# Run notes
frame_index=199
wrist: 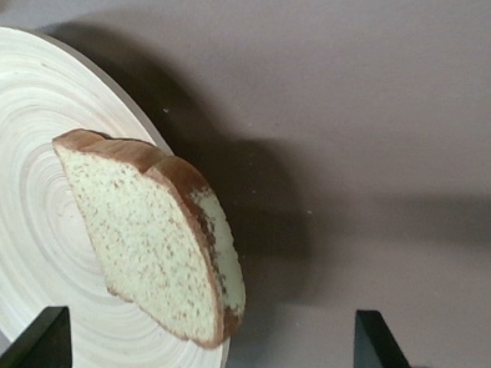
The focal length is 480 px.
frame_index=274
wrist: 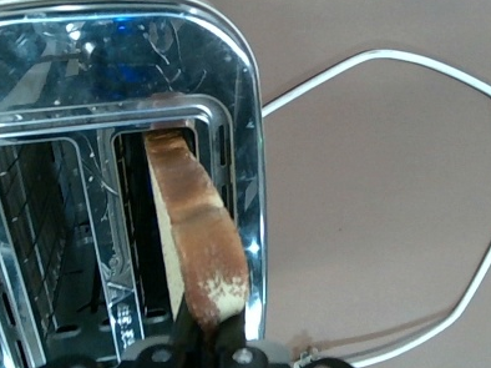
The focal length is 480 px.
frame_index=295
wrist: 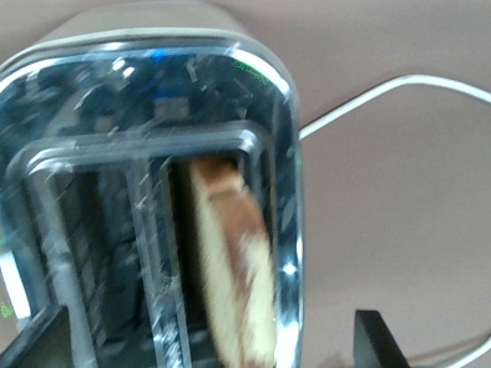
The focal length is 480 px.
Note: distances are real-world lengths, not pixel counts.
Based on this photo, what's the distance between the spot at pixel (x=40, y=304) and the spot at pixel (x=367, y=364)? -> Around 18.5 cm.
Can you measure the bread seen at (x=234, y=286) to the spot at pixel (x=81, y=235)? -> Around 9.3 cm.
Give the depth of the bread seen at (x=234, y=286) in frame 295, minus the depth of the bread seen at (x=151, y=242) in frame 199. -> -3.4 cm.
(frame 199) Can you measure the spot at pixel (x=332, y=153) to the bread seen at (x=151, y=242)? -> Around 10.1 cm.
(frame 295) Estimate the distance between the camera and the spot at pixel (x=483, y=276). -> Around 53.2 cm.
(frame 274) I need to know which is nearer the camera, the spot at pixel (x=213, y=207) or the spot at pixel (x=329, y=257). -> The spot at pixel (x=213, y=207).
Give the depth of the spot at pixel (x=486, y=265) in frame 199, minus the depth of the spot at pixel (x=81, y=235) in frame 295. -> -3.7 cm.
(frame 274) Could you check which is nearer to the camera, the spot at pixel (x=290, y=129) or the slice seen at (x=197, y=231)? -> The slice seen at (x=197, y=231).
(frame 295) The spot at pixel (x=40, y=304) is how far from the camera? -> Around 25.6 cm.
